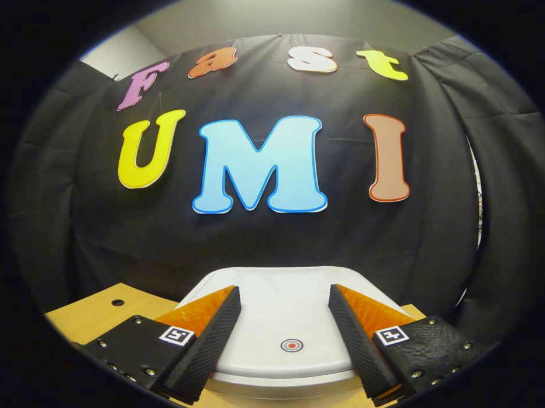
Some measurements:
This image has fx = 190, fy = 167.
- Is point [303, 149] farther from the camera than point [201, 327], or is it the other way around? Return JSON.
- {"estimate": "point [303, 149]"}
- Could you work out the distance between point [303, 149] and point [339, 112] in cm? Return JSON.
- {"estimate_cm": 18.5}
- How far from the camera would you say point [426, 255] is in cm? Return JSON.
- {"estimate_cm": 42.8}
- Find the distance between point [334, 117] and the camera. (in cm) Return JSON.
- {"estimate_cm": 45.6}
